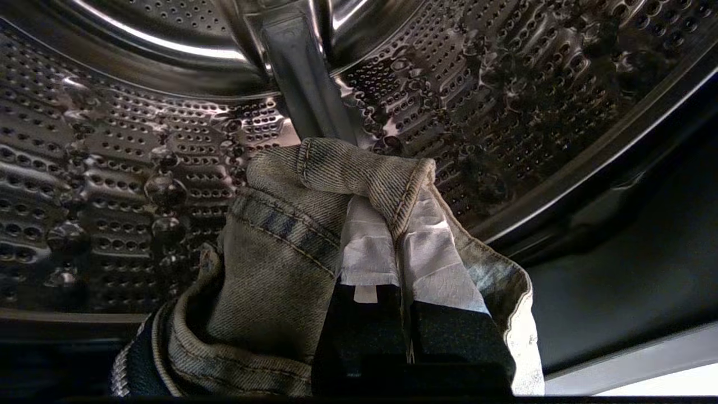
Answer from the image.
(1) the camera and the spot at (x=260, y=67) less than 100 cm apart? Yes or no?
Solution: Yes.
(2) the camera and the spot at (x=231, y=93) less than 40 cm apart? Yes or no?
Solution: No.
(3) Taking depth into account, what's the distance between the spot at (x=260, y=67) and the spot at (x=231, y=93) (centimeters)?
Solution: 7.9 cm.
